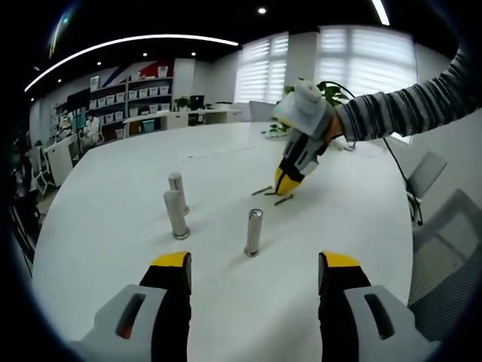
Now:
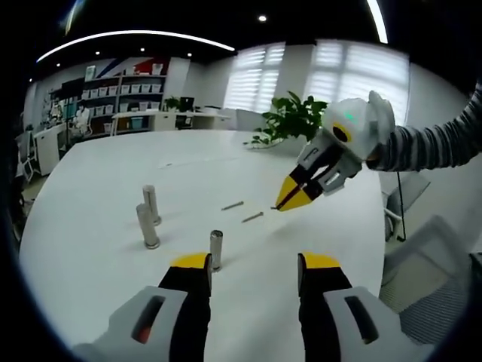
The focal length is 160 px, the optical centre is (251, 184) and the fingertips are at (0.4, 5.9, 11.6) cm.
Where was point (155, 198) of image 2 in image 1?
[182, 186]
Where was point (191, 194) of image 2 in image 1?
[218, 183]
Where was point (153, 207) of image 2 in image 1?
[181, 196]
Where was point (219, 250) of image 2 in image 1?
[257, 232]
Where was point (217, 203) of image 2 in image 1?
[245, 189]
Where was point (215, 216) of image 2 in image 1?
[245, 201]
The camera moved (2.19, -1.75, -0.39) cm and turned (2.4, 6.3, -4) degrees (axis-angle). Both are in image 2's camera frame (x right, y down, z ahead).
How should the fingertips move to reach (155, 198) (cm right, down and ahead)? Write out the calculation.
In image 1: (182, 186)
Lens distortion: too large to triangulate
Estimated depth: about 21.4 cm
Right of the camera: about -14.8 cm
Down from the camera: about 2.2 cm
From the fingertips = (right, down, depth) - fingertips = (-14.8, 2.2, 21.4) - (0.4, 5.9, 11.6) = (-15.2, -3.7, 9.8) cm
Would the fingertips close on that exact spot? no
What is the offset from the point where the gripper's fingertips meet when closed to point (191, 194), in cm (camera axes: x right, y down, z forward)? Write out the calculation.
In image 1: (218, 183)
Lens distortion: small
Without the rotation = (218, 183) rotated by (-2.4, -6.3, 4) degrees = (199, 187)
Parallax in x = 199 - 191 = 8 px, too small to triangulate
Estimated depth: about 32.8 cm
Right of the camera: about -12.9 cm
Down from the camera: about 2.2 cm
From the fingertips = (right, down, depth) - fingertips = (-12.9, 2.2, 32.8) - (0.4, 5.9, 11.6) = (-13.3, -3.7, 21.2) cm
Would the fingertips close on that exact spot? no
